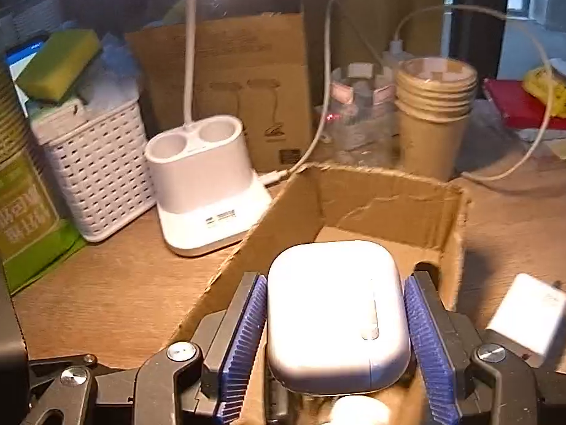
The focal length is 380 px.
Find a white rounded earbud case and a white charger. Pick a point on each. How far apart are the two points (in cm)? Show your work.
White rounded earbud case: pixel (334, 308), depth ≈ 10.8 cm
White charger: pixel (528, 320), depth ≈ 21.4 cm
Difference across the image ≈ 13.9 cm
Depth difference = 21.4 - 10.8 = 10.6 cm
Straight-line distance = sqrt(difference across the image^2 + depth difference^2) = sqrt(13.9^2 + 10.6^2) = 17.5 cm
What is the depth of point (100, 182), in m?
0.288
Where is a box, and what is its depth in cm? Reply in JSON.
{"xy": [383, 203], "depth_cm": 29.1}
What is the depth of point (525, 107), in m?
0.418
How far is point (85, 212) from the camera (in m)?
0.284
